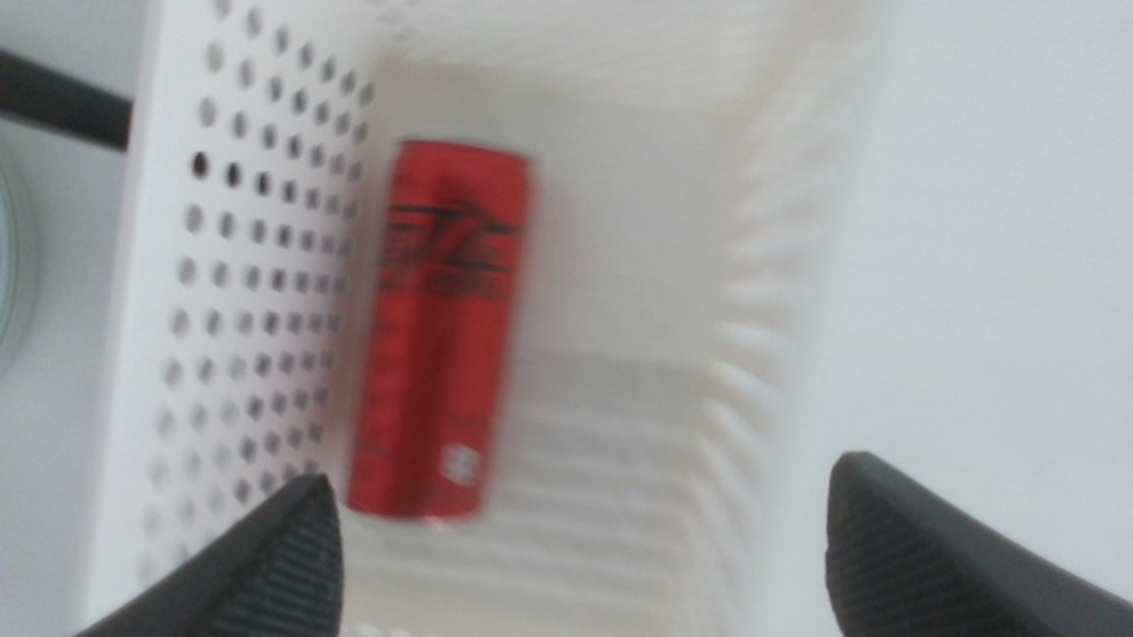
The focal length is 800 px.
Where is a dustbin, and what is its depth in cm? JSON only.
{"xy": [195, 266], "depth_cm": 23.2}
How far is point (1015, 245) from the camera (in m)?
0.327
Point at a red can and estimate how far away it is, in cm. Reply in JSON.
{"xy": [434, 337], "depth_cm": 26.9}
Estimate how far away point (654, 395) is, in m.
0.326
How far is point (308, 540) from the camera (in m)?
0.103
